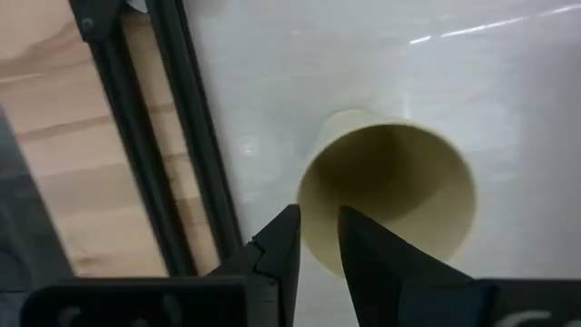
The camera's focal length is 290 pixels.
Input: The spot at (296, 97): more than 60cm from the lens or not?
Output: No.
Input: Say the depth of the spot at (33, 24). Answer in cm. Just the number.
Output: 24.6
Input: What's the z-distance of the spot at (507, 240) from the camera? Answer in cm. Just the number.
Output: 25.9
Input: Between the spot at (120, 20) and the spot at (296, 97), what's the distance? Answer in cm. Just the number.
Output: 15.7
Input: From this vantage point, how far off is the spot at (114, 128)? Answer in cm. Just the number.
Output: 26.1
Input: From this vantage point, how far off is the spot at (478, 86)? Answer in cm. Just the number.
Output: 22.9
